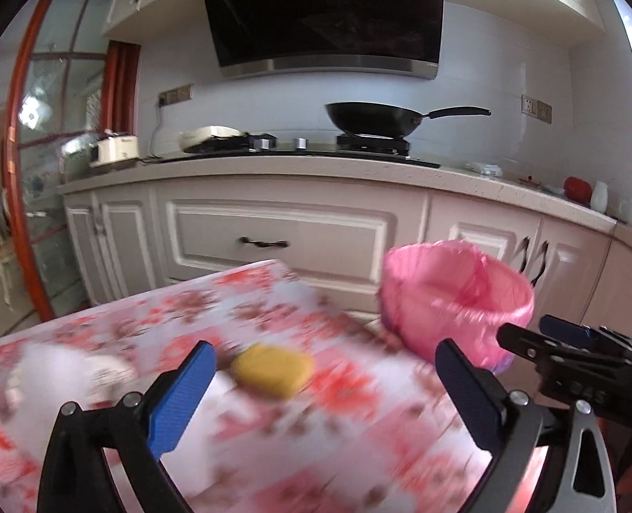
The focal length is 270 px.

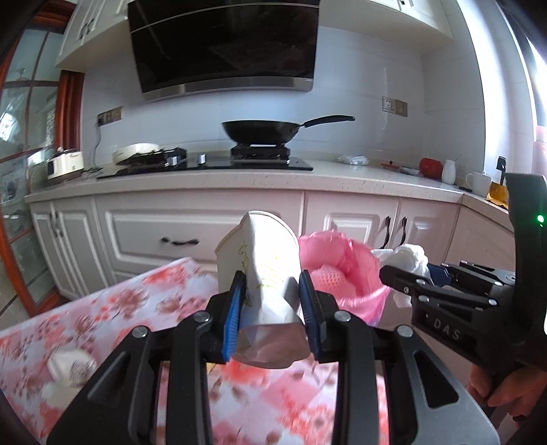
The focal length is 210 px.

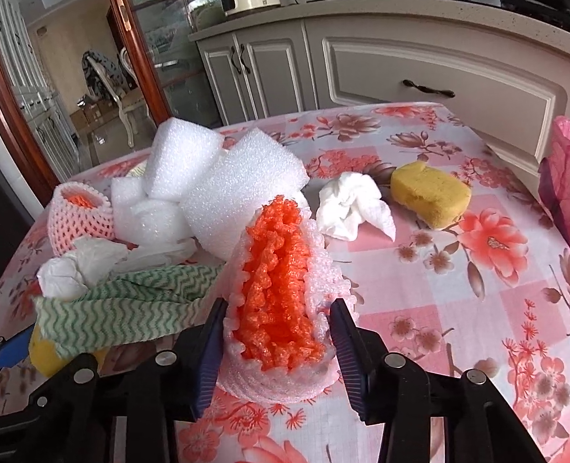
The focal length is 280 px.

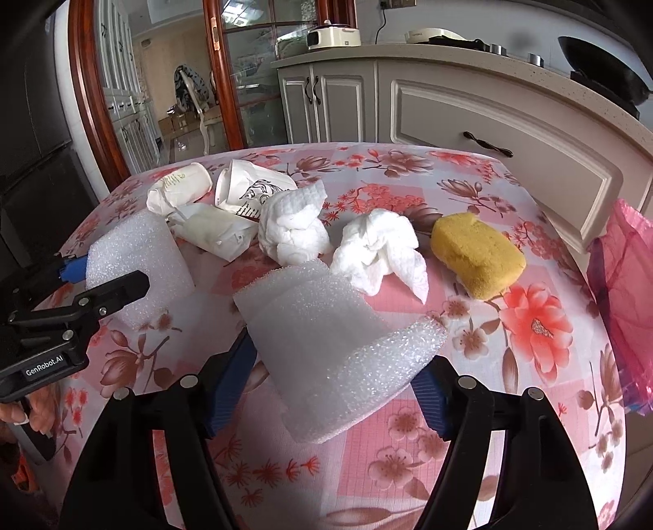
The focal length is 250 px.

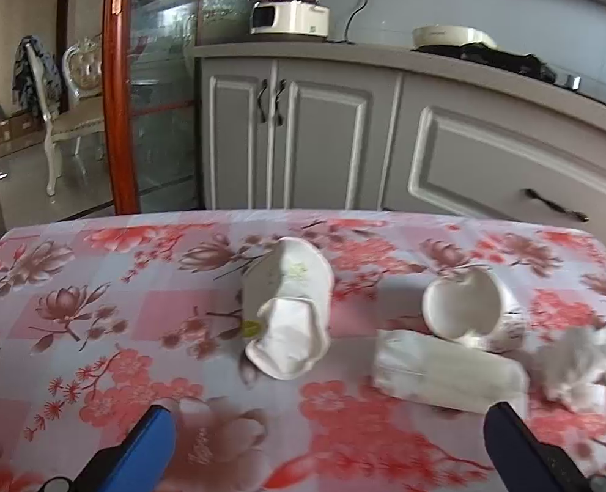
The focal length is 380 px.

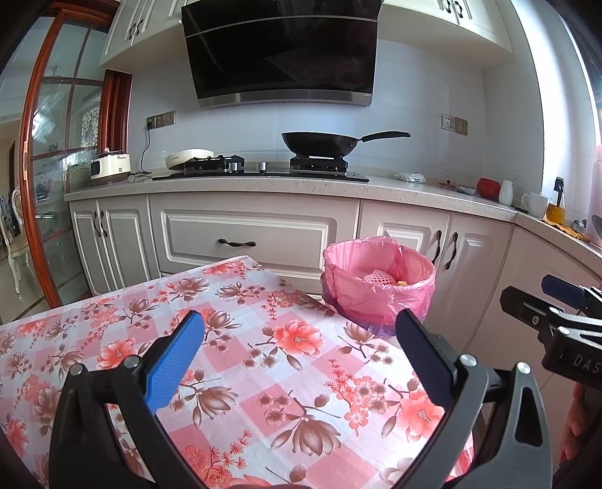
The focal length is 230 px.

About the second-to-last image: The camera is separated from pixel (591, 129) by forty-eight centimetres.
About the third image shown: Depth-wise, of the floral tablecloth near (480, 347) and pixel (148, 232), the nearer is the floral tablecloth near (480, 347).
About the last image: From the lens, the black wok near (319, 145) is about seventy-six centimetres away.
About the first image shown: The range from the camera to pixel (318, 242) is sixty-one centimetres.
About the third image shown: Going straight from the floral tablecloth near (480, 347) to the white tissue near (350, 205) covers fifteen centimetres.
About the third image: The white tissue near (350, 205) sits twenty-two centimetres from the camera.
